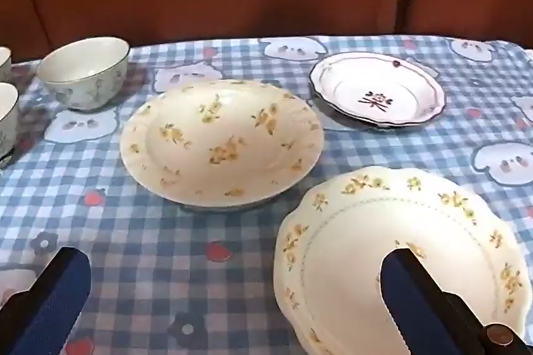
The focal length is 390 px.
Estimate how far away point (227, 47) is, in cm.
62.0
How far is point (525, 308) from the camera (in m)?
0.216
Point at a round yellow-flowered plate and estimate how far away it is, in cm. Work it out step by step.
Pixel: (214, 144)
Endpoints: (120, 144), (322, 144)
Apparent size = 322 − 120 = 202 px
Actual size ≈ 20.1 cm
Depth = focal length × actual size / apparent size = 390 × 20.1 / 202 = 38.8 cm
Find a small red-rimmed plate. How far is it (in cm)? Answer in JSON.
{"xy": [372, 87], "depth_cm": 50.7}
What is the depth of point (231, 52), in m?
0.612
